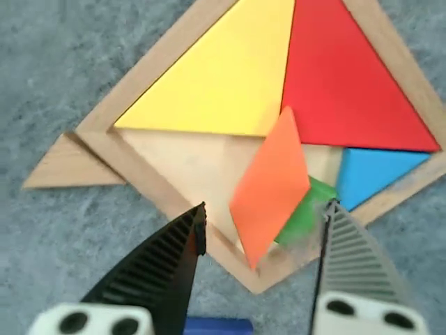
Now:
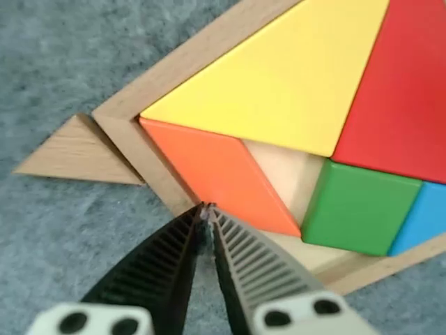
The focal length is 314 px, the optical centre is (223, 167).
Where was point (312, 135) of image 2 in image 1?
[256, 121]
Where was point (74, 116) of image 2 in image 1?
[62, 135]
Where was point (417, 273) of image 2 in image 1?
[379, 229]
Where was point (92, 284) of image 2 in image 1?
[101, 275]
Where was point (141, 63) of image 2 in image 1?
[109, 83]
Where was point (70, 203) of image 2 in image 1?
[72, 207]
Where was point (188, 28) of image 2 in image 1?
[142, 49]
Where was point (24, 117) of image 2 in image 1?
[24, 141]
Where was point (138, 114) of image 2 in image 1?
[112, 125]
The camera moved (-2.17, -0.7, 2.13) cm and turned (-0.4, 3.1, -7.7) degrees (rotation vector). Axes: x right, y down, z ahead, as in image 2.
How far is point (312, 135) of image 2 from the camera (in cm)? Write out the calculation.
In image 1: (256, 121)
Lens distortion: small
Corrected for the turn = (256, 121) rotated by (0.4, -3.1, 7.7) degrees = (245, 123)
Shift in x = 245 − 312 = -67 px
Pixels from centre = 245 − 223 = 22 px
Depth = (focal length × move right − pixels from centre × move ahead) ÷ shift = (314 × (-2.17) − 22 × 2.13) ÷ (-67) = (-681.38 − 46.86) ÷ (-67) = -728.24 ÷ (-67) = 10.9 cm
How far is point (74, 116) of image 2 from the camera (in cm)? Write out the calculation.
In image 1: (62, 135)
Lens distortion: small
Corrected for the turn = (62, 135) rotated by (0.4, -3.1, 7.7) degrees = (46, 109)
Shift in x = 46 − 74 = -28 px
Pixels from centre = 46 − 223 = -177 px
Depth = (focal length × move right − pixels from centre × move ahead) ÷ shift = (314 × (-2.17) − (-177) × 2.13) ÷ (-28) = (-681.38 − (-377.01)) ÷ (-28) = -304.37 ÷ (-28) = 10.9 cm
